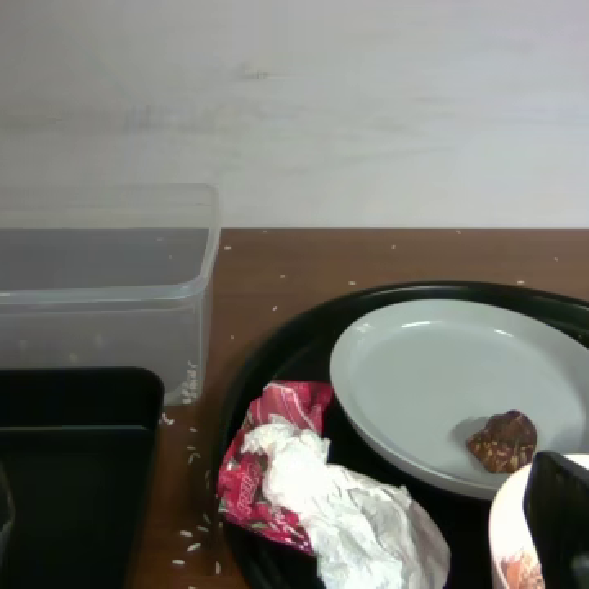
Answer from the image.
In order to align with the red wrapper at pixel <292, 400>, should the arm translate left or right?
Looks like right.

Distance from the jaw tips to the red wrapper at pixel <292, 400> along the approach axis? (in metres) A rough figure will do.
Looks like 0.20 metres.

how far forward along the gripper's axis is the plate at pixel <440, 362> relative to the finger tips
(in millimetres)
About 260 millimetres along the axis.

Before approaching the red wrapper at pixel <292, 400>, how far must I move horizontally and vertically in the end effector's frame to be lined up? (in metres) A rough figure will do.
It's 0.01 metres to the right and 0.13 metres down in the gripper's frame.

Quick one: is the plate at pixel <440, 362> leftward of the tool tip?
No.

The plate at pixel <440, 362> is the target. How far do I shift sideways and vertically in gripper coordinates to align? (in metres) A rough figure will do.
The sideways and vertical offset from the gripper's axis to the plate at pixel <440, 362> is 0.12 metres to the right and 0.14 metres down.

